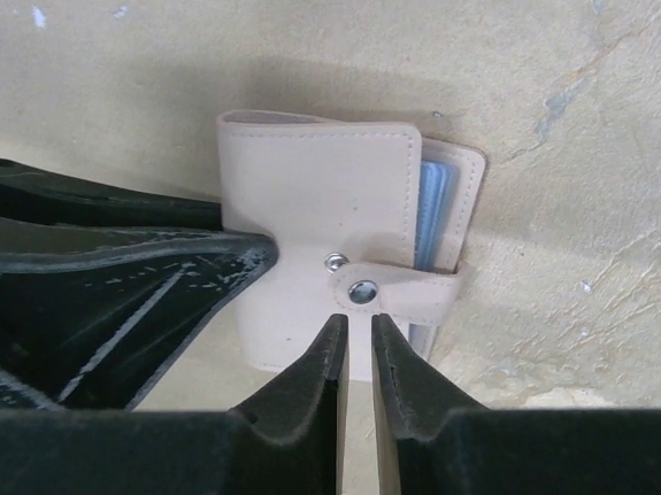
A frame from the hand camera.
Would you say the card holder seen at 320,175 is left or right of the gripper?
Left

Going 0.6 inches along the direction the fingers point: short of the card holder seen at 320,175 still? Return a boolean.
True

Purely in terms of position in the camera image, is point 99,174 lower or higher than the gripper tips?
Higher

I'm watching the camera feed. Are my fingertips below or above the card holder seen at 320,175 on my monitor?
Below

